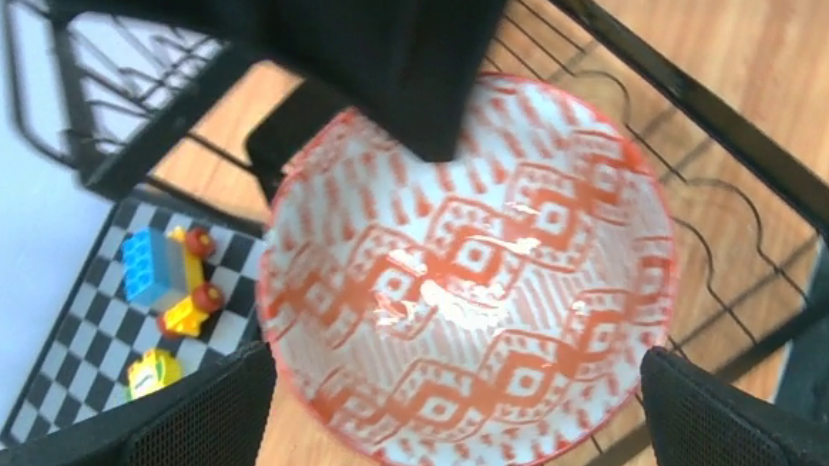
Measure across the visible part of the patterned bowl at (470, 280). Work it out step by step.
Actual size ≈ 11.8 cm
Edges: (264, 333), (671, 229)
Apparent size = √((671 - 264)² + (333 - 229)²) = 420 px
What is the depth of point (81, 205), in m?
0.695
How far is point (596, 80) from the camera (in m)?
0.469
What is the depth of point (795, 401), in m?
0.339
